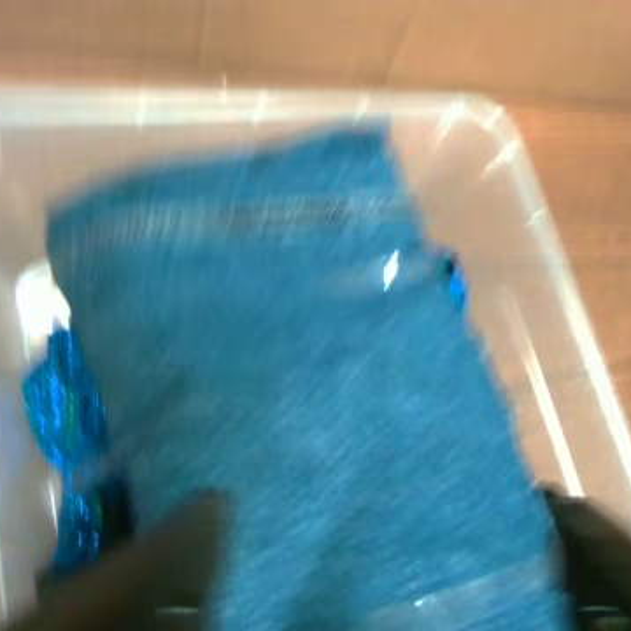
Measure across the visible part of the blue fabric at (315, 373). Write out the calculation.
True size ≈ 15.8 cm
Edges: (113, 448), (463, 319)
Apparent size = √((463 − 113)² + (448 − 319)²) = 373 px
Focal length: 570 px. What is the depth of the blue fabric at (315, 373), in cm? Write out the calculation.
Depth = focal length × true size / apparent size = 570 × 15.8 / 373 = 24.1 cm
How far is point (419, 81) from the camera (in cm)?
48.3
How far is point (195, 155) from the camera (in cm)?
26.0
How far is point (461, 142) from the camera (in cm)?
31.3
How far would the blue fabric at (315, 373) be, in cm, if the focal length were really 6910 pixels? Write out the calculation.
Depth = focal length × true size / apparent size = 6910 × 15.8 / 373 = 292.7 cm
